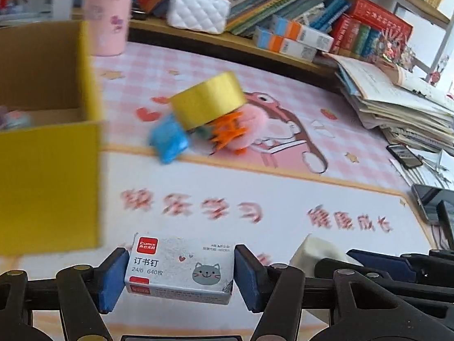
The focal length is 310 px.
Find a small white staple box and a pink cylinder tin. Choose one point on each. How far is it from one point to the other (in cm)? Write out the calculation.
Small white staple box: at (180, 273), depth ≈ 12.7 cm
Pink cylinder tin: at (108, 11), depth ≈ 45.1 cm
Difference in the image plane ≈ 34.7 cm
Depth difference = 45.1 - 12.7 = 32.4 cm
Total distance = sqrt(difference in the image plane^2 + depth difference^2) = sqrt(34.7^2 + 32.4^2) = 47.5 cm
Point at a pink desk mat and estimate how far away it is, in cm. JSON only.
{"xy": [305, 196], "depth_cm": 33.7}
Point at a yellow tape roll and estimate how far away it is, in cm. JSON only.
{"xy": [208, 97], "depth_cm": 31.7}
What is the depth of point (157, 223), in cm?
26.6
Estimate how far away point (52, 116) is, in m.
0.345
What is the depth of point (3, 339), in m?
0.055
